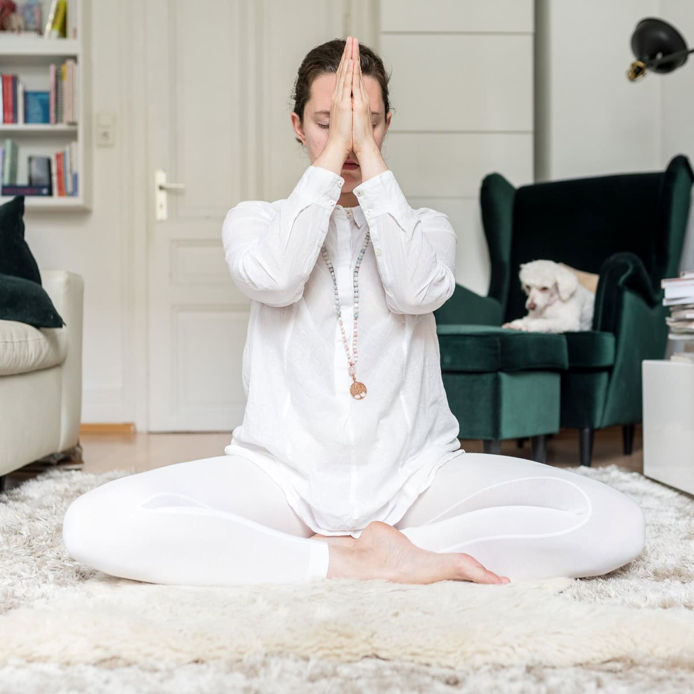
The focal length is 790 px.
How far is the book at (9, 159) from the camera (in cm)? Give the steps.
Opposite edges: (11, 139), (9, 185)
Actual span: about 22.5 cm
Apparent span = sqrt((11 - 9)^2 + (185 - 139)^2) = 46 px
Distance from the camera = focal length * actual span / apparent span = 790 * 22.5 / 46 = 386.4 cm
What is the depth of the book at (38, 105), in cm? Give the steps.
Opposite edges: (37, 90), (37, 124)
Actual span: about 16.4 cm
Apparent span = 124 - 90 = 34 px
Distance from the camera = focal length * actual span / apparent span = 790 * 16.4 / 34 = 381.1 cm
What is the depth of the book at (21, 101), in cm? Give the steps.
Opposite edges: (20, 80), (20, 124)
Actual span: about 21.5 cm
Apparent span = 124 - 80 = 44 px
Distance from the camera = focal length * actual span / apparent span = 790 * 21.5 / 44 = 386.0 cm
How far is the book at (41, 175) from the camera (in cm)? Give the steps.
Opposite edges: (42, 155), (42, 194)
Actual span: about 19.1 cm
Apparent span = 194 - 155 = 39 px
Distance from the camera = focal length * actual span / apparent span = 790 * 19.1 / 39 = 386.9 cm
